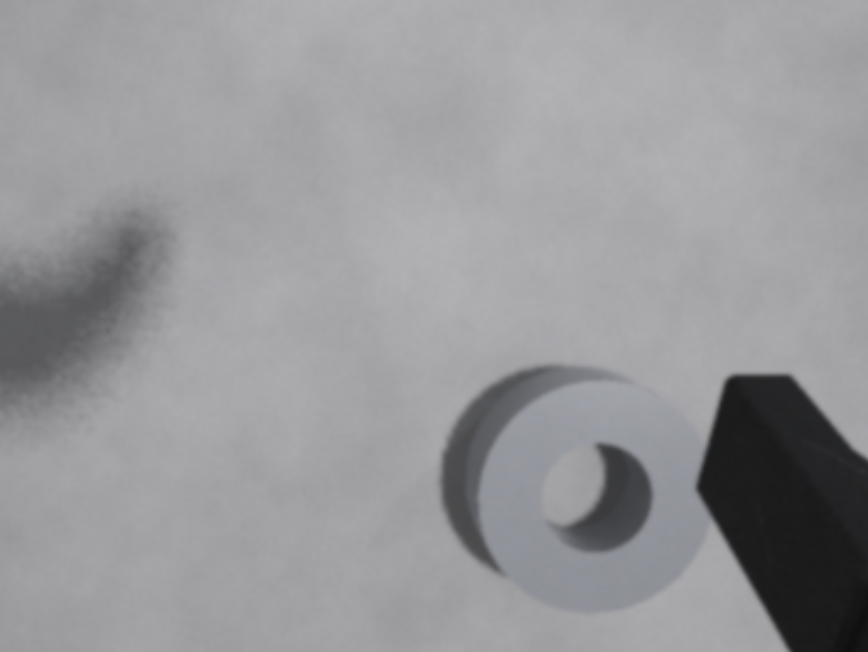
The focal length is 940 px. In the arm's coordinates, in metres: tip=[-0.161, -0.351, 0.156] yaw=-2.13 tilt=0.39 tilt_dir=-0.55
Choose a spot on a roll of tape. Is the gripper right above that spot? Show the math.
Roll of tape: pixel (615, 542)
Going straight down, the gripper lands at: (241, 253)
Gap right in the picture ≈ 0.109 m
Gap up in the picture ≈ -0.082 m
Picture right, in the arm's axes = (cos(yaw), sin(yaw)) = (cos(-2.13), sin(-2.13)) = (-0.531, -0.848)
Picture up, in the arm's axes = (-sin(yaw), cos(yaw)) = (0.848, -0.531)
Move = gap right × picture right + gap up × picture up = 0.109 × (-0.531, -0.848) + (-0.082) × (0.848, -0.531) = (-0.127, -0.049) m
Goal = tip + move = (-0.161, -0.351) + (-0.127, -0.049) = (-0.288, -0.400) m
Distance to move = √((-0.127)² + (-0.049)²) = 0.136 m
Lined up (within 0.02 m)? 0.136 ≥ 0.02, so no
